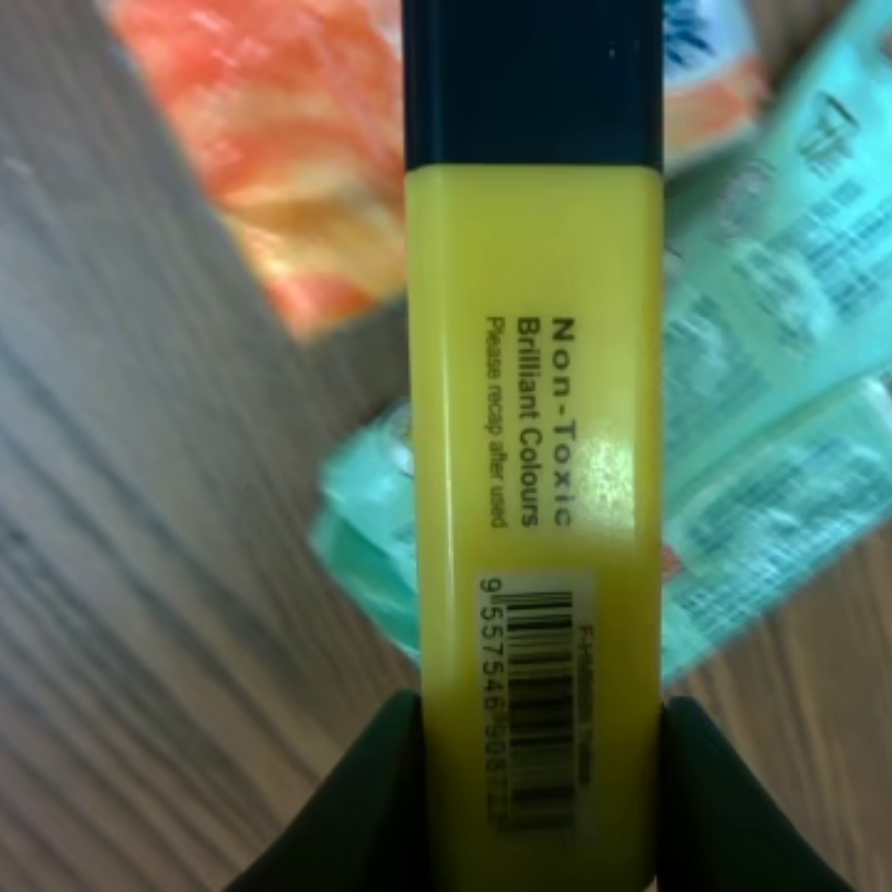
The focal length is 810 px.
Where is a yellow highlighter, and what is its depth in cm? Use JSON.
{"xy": [531, 70], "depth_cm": 7.2}
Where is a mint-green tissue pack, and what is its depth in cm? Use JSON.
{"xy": [863, 370], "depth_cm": 12.7}
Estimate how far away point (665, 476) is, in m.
0.126
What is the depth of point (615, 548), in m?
0.078
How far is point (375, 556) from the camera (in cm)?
12.2
